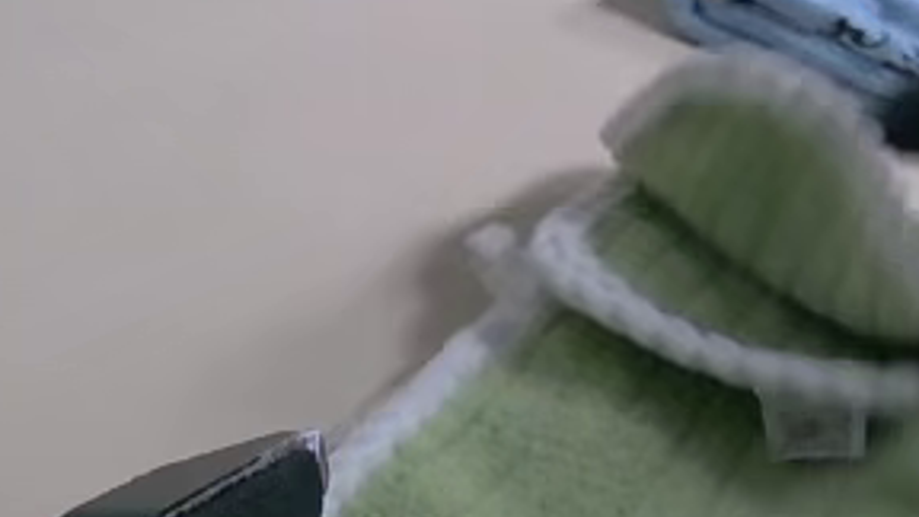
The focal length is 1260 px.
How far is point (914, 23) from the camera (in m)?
0.544
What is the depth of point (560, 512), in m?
0.235
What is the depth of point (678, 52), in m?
0.510
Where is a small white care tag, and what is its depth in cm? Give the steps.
Location: (808, 432)
Edge pixels: (767, 429), (866, 429)
Apparent span = 866 − 767 = 99 px
Real span ≈ 2.2 cm
Depth = focal length × real span ÷ apparent span = 1260 × 2.2 ÷ 99 = 28.0 cm
